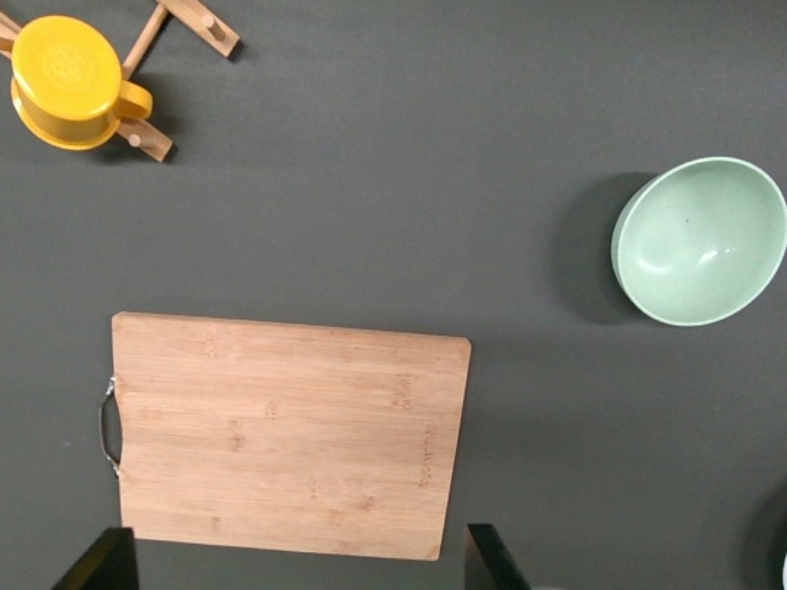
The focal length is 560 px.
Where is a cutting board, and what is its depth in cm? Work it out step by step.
Location: (273, 436)
Endpoints: (122, 424), (455, 450)
Apparent size = sqrt((455 - 122)**2 + (450 - 424)**2) = 334 px
Real size ~ 32.5 cm
Distance from the camera = focal length * real size / apparent size = 560 * 32.5 / 334 = 54.5 cm
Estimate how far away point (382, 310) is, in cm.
52.1
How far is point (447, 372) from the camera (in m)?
0.52
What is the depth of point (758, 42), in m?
0.46
